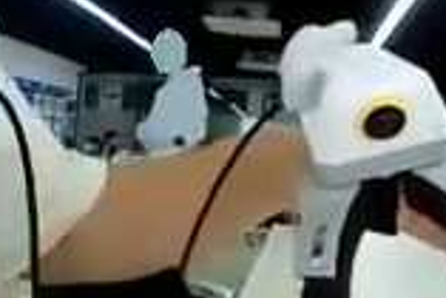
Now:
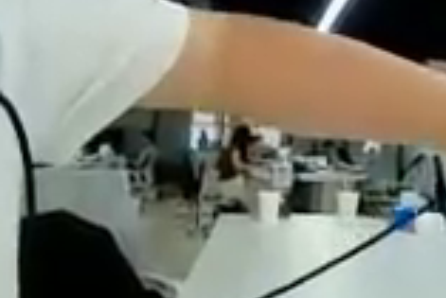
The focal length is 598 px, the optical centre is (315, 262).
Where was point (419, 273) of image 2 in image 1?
out of view
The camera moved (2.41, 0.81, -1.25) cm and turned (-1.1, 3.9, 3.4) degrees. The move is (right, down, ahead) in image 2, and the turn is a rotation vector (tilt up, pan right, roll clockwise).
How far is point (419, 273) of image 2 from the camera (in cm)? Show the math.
Same point in image 1: out of view, so can't triangulate
Estimated depth ≈ 109.3 cm
